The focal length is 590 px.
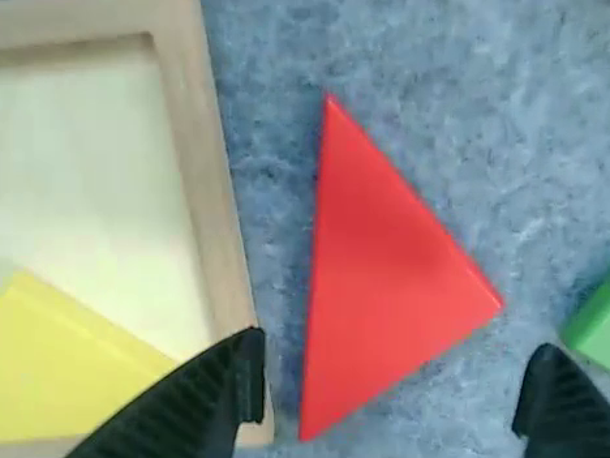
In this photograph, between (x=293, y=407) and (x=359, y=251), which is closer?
(x=359, y=251)

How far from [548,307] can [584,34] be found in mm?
67

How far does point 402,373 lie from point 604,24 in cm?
9.4

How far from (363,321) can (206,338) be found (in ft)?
0.140

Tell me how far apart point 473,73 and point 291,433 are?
0.110m

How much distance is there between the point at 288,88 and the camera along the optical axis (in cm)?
13.5

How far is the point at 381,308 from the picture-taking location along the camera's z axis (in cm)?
14.6

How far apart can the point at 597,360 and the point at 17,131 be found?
15.2cm

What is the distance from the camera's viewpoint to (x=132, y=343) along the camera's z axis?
15.5cm

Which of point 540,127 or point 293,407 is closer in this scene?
point 540,127

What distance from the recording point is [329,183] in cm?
13.4

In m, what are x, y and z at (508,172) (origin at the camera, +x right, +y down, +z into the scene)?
(0.048, -0.013, 0.140)

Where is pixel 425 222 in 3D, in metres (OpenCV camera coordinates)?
(0.028, -0.002, 0.137)

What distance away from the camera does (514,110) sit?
135mm

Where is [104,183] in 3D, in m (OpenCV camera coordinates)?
(-0.048, -0.011, 0.142)

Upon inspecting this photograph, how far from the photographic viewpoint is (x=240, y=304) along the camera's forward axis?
146 millimetres

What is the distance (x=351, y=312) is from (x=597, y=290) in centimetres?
6.3

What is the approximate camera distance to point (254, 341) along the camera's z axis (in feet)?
0.370

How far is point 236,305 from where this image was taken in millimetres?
146

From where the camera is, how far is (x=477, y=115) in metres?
0.136
